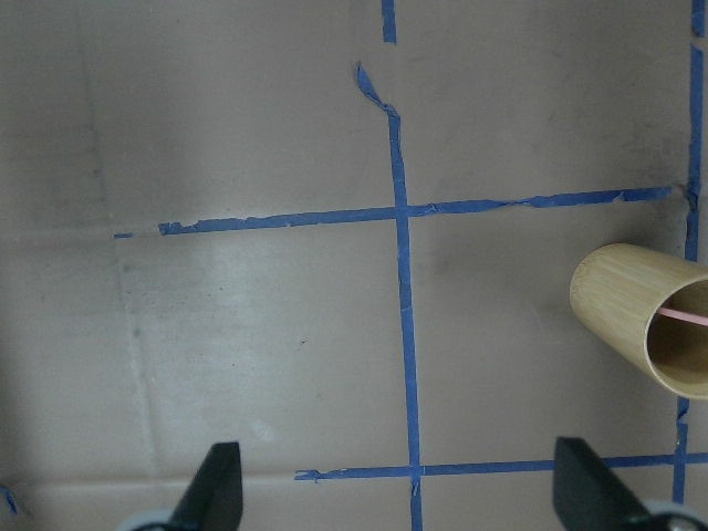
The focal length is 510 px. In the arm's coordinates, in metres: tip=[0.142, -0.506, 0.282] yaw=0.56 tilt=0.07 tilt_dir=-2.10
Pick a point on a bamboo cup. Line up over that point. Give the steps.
Bamboo cup: at (647, 320)
Going straight down, the gripper lands at: (391, 291)
Offset right in the picture ≈ 0.154 m
Offset up in the picture ≈ 0.004 m
Picture right, in the arm's axes = (cos(yaw), sin(yaw)) = (cos(0.56), sin(0.56)) = (0.847, 0.531)
Picture up, in the arm's axes = (-sin(yaw), cos(yaw)) = (-0.531, 0.847)
Move = offset right * picture right + offset up * picture up = 0.154 * (0.847, 0.531) + 0.004 * (-0.531, 0.847) = (0.128, 0.085) m
Goal = tip + move = (0.142, -0.506) + (0.128, 0.085) = (0.270, -0.421) m
Length of the move = sqrt(0.128^2 + 0.085^2) = 0.154 m
Lined up to begin with (within 0.02 m)? 0.154 >= 0.02, so no
